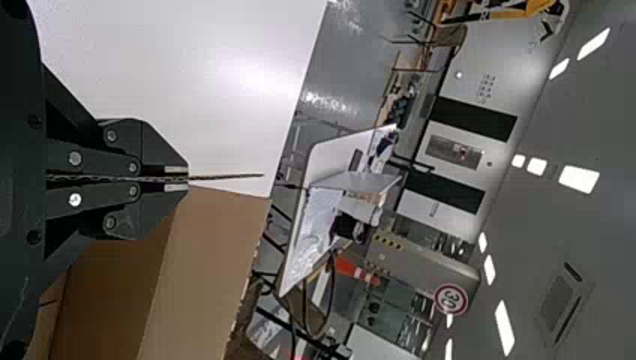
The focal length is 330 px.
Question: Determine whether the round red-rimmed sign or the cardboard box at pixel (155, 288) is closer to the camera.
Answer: Checking the round red-rimmed sign against the cardboard box at pixel (155, 288), the one with less depth is the cardboard box.

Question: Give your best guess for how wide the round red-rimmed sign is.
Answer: The real width of the round red-rimmed sign is roughly 0.41 m.

